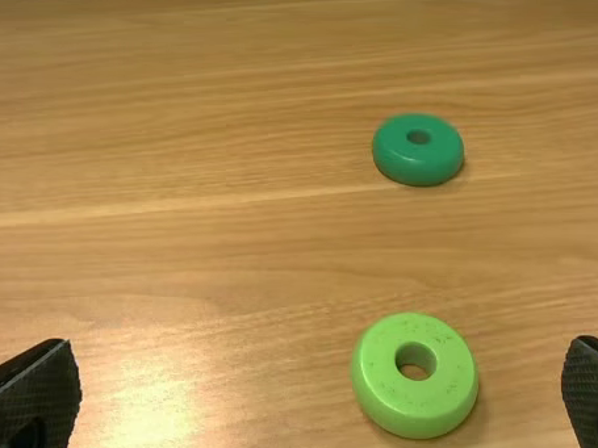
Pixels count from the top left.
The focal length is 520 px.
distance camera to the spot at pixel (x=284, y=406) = 22.2cm
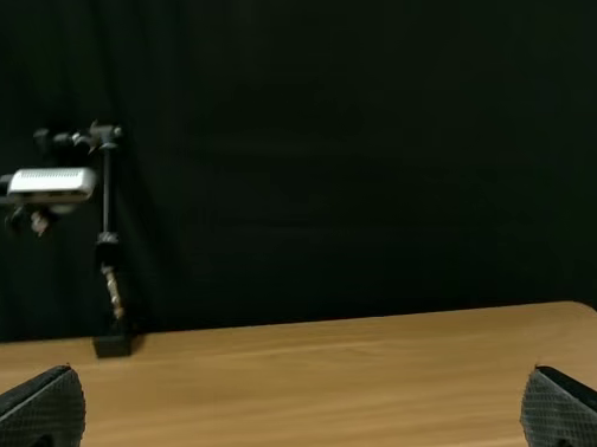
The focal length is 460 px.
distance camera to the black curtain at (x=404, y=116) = 67.6cm
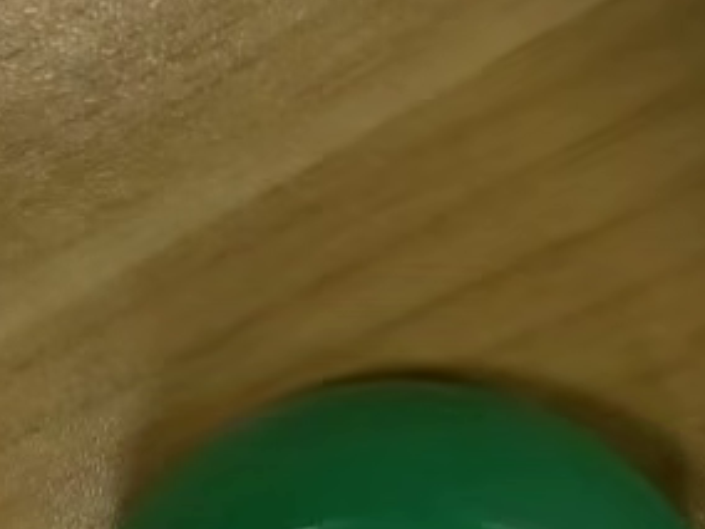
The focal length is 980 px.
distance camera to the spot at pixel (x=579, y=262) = 8.2cm
